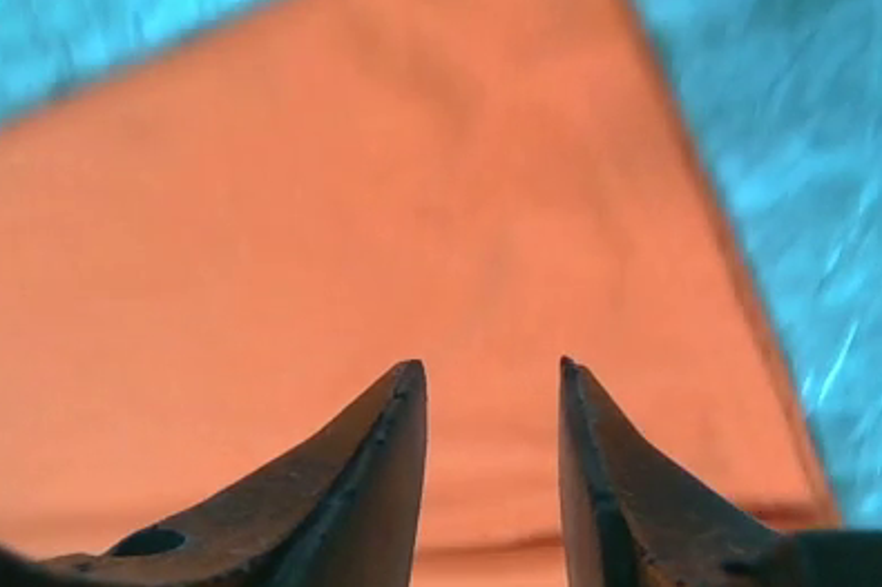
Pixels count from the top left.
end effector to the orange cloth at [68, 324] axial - 0.07 m.
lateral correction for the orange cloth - Left.
